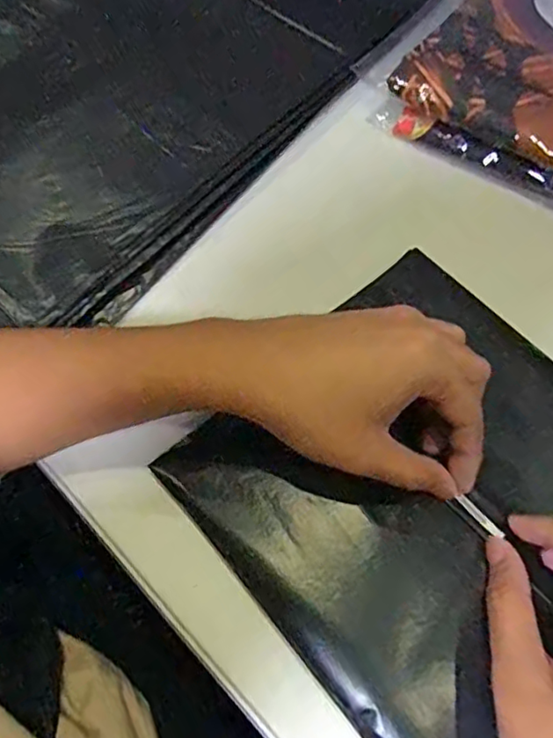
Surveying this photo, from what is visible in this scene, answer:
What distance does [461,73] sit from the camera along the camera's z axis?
42.5 cm

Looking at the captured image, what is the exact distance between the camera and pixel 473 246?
1.381ft

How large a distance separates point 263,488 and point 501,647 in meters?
0.136

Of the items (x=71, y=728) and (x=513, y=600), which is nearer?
(x=513, y=600)

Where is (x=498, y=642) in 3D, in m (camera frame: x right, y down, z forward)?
(0.095, 0.117, 0.278)

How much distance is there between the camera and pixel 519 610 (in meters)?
0.282

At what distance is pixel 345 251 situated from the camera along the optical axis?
42.4 centimetres

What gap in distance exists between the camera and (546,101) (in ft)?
1.350

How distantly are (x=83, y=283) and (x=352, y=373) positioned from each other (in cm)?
20.8

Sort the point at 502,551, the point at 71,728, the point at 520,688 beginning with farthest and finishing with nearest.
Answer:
the point at 71,728
the point at 502,551
the point at 520,688

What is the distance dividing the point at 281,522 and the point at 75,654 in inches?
8.43

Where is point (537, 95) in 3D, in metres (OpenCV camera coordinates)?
(0.186, -0.197, 0.414)

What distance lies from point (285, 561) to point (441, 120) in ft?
1.086

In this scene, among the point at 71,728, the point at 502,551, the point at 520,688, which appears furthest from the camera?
the point at 71,728

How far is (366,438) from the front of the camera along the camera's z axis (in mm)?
286

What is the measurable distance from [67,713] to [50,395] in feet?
0.774

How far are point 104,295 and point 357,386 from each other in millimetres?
198

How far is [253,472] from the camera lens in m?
0.347

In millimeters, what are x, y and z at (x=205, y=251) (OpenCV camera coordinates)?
(-53, -87, 417)

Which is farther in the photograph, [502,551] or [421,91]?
[421,91]

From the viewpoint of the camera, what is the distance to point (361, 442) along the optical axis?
287 mm

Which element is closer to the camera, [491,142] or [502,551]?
[502,551]

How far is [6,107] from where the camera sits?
450 millimetres
